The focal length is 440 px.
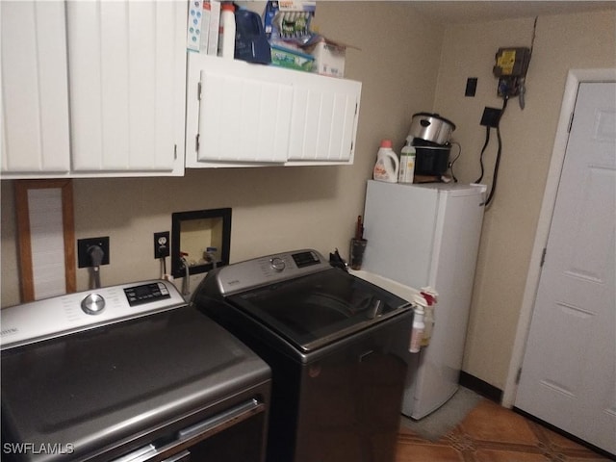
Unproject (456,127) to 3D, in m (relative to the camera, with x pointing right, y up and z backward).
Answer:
(0.95, 0.66, -2.78)

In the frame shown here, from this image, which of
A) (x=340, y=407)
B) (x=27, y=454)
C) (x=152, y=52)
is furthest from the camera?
(x=340, y=407)

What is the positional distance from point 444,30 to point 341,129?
1430 mm

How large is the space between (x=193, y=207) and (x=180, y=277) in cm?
30

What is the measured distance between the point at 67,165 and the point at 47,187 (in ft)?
1.03

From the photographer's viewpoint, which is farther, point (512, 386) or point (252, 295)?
point (512, 386)

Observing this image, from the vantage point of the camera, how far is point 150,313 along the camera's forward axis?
1511 millimetres

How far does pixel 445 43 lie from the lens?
2777 millimetres

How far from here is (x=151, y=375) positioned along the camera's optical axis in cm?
117

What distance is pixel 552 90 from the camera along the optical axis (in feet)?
7.76

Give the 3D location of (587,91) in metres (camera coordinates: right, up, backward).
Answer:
(1.44, 0.72, -2.25)

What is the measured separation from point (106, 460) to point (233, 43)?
124 cm

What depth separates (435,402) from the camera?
2582mm

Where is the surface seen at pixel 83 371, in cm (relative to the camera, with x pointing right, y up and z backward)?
(-60, -37, -116)

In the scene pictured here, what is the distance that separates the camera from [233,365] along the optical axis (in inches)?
50.0

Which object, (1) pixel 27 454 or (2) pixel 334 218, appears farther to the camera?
(2) pixel 334 218

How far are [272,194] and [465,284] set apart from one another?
1.28 meters

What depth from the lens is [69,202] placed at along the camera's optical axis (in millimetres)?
1436

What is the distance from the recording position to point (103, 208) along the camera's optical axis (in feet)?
5.05

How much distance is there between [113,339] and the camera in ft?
4.37

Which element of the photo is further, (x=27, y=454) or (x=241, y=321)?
(x=241, y=321)

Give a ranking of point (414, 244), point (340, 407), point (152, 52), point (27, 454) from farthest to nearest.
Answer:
point (414, 244)
point (340, 407)
point (152, 52)
point (27, 454)

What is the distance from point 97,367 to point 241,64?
1.02m
